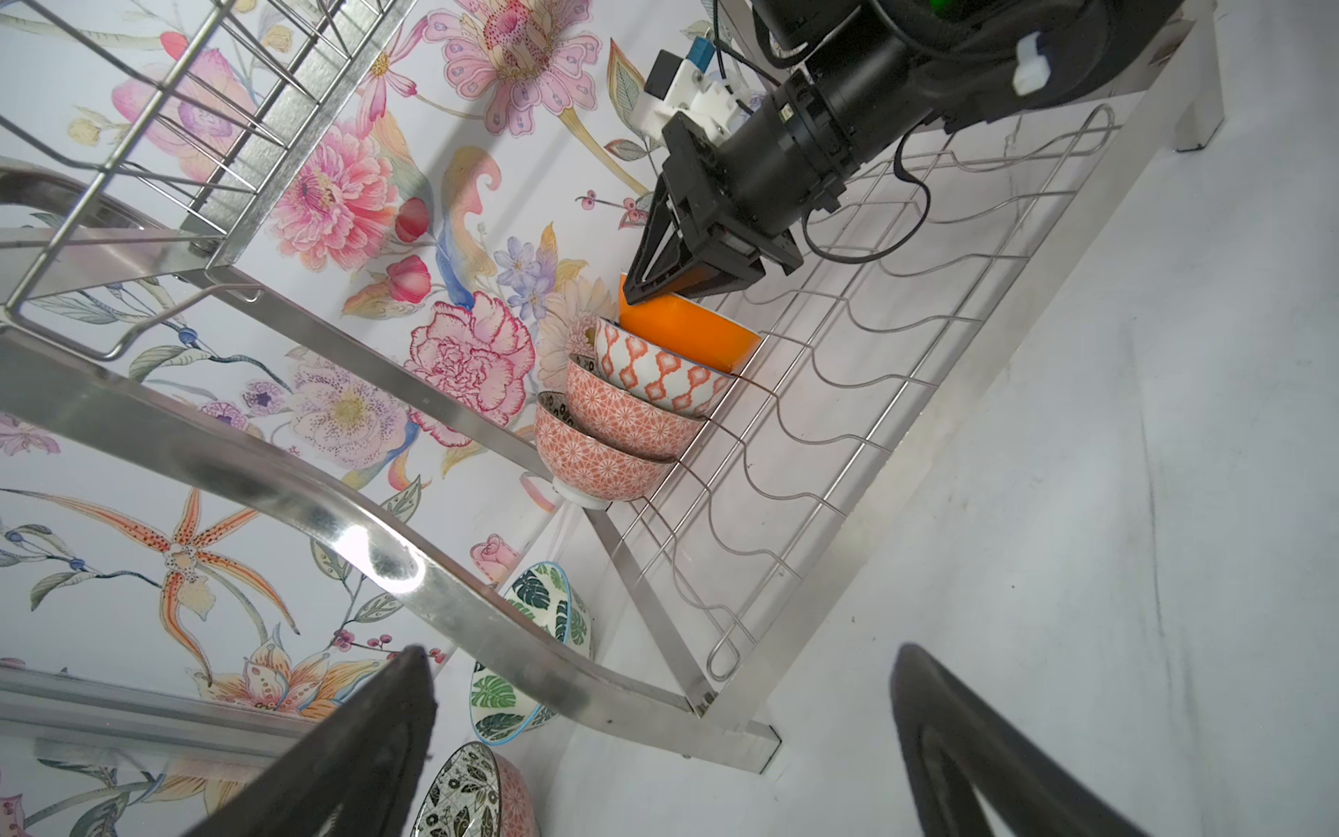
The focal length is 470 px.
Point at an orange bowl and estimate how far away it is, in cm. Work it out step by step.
Position in the image: (687, 338)
Edge pixels: (619, 299), (750, 357)
Size in the image = √((750 − 619)² + (357 − 299)²) = 143 px
True size ≈ 9.7 cm
Depth = focal length × true size ÷ size in the image = 470 × 9.7 ÷ 143 = 31.9 cm
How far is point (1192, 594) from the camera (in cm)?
17.1
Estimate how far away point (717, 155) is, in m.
0.250
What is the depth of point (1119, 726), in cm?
16.8
